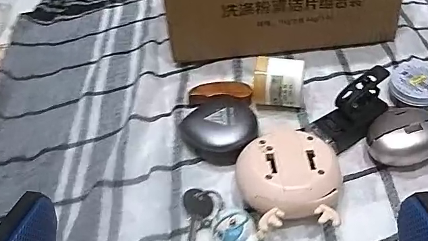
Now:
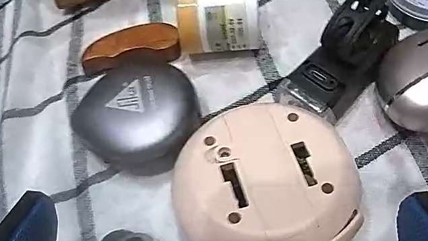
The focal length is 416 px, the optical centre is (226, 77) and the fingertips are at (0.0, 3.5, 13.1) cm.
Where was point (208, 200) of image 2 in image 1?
[256, 168]
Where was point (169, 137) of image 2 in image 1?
[238, 142]
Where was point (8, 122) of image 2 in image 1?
[133, 121]
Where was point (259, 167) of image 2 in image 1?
[286, 157]
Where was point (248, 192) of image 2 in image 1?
[278, 167]
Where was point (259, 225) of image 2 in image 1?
[281, 182]
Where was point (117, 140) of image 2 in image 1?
[207, 138]
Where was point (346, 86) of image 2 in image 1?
[345, 131]
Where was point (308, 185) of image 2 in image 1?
[311, 169]
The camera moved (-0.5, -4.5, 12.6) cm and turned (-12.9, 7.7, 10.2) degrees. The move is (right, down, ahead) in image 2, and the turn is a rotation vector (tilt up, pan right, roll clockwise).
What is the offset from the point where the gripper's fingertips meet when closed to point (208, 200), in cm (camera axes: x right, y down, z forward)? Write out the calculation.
In image 1: (256, 168)
Lens distortion: small
Corrected for the turn = (256, 168) rotated by (12.9, -7.7, -10.2) degrees = (207, 72)
Disparity in y = 72 - 200 = -128 px
Pixels from centre = 72 - 77 = -5 px
Depth = (focal length * move down - pixels from centre * move ahead) / disparity = (416 * (-4.5) - (-5) * 12.6) / (-128) = (-1872 - (-63)) / (-128) = -1809 / (-128) = 14.1 cm
Right of the camera = (x - centre x) * depth / focal length = (208 - 226) * 14.1 / 416 = -0.6 cm
Down from the camera = (y - centre y) * depth / focal length = (200 - 77) * 14.1 / 416 = 4.2 cm
From the fingertips = (right, down, depth) - fingertips = (-0.6, 4.2, 14.1) - (0.0, 3.5, 13.1) = (-0.6, 0.7, 1.0) cm
Is that point where the fingertips would close? maybe
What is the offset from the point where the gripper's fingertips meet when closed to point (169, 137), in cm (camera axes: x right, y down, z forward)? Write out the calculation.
In image 1: (238, 142)
Lens distortion: small
Corrected for the turn = (238, 142) rotated by (12.9, -7.7, -10.2) degrees = (185, 50)
Disparity in y = 50 - 137 = -87 px
Pixels from centre = 50 - 77 = -27 px
Depth = (focal length * move down - pixels from centre * move ahead) / disparity = (416 * (-4.5) - (-27) * 12.6) / (-87) = (-1872 - (-340.2)) / (-87) = -1531.8 / (-87) = 17.6 cm
Right of the camera = (x - centre x) * depth / focal length = (169 - 226) * 17.6 / 416 = -2.4 cm
Down from the camera = (y - centre y) * depth / focal length = (137 - 77) * 17.6 / 416 = 2.5 cm
From the fingertips = (right, down, depth) - fingertips = (-2.4, 2.5, 17.6) - (0.0, 3.5, 13.1) = (-2.4, -1.0, 4.5) cm
Is that point where the fingertips would close? no
